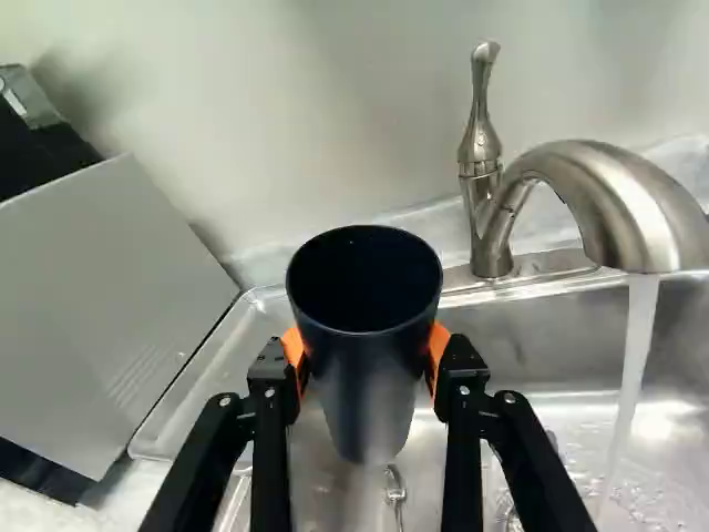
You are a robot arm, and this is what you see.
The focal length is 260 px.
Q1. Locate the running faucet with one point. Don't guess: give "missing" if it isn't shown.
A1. x=604, y=194

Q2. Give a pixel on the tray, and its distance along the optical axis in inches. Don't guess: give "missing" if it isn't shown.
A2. x=201, y=388, 16.5 in

